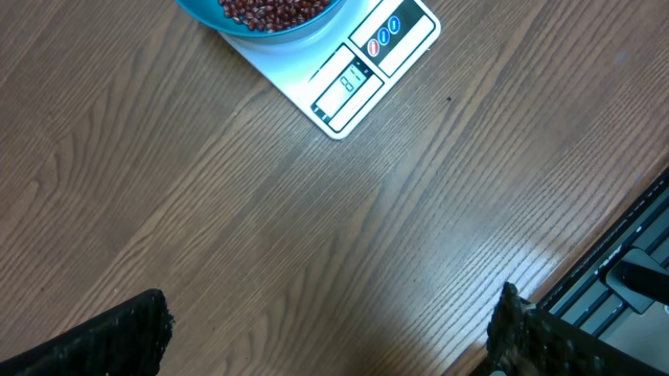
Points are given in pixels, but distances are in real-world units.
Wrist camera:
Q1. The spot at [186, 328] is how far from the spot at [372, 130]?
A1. 29.1 centimetres

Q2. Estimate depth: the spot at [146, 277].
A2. 36.4 centimetres

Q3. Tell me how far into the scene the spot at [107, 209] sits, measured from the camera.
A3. 36.2 centimetres

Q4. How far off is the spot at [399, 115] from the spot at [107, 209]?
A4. 32.7 centimetres

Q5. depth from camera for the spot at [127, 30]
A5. 35.2 centimetres

